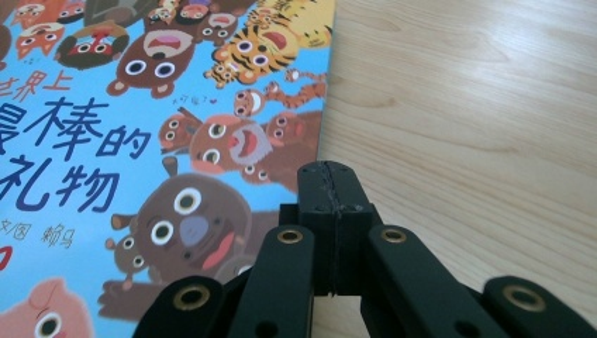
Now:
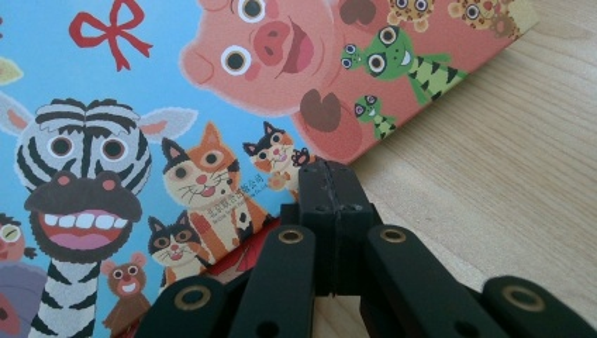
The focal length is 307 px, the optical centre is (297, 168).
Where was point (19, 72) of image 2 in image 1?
out of view
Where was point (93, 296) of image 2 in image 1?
out of view
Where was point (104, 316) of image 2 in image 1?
out of view
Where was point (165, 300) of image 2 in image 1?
on the gripper
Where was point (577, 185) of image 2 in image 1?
hidden
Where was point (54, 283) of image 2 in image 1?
out of view
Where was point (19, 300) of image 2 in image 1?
out of view
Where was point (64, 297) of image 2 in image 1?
out of view
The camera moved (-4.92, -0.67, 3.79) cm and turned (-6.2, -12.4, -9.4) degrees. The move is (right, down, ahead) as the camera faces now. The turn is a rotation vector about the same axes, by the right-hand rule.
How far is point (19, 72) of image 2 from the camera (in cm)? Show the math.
Same point in image 1: out of view, so can't triangulate
Depth ≈ 8.2 cm
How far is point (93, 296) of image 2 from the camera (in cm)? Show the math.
Same point in image 1: out of view, so can't triangulate
Depth ≈ 8.5 cm
